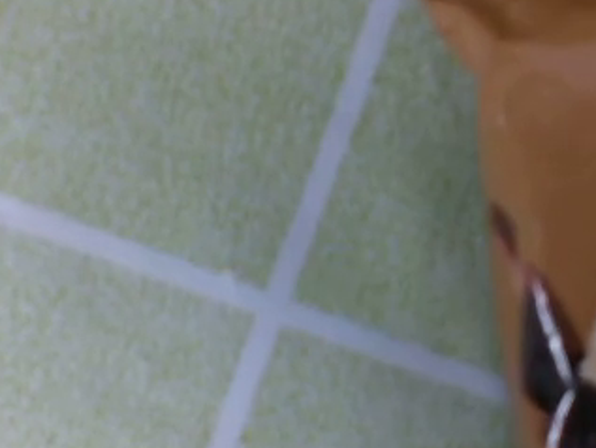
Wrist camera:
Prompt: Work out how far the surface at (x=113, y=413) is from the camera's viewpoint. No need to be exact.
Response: Maybe 12 cm.

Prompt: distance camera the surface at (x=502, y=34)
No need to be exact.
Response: 10 cm from the camera.

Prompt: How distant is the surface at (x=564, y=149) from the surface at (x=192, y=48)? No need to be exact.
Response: approx 4 cm

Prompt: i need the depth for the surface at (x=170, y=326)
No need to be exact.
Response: It's about 12 cm away.

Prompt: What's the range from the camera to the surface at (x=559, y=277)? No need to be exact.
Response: Its depth is about 10 cm.

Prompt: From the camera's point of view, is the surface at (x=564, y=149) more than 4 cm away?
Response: yes

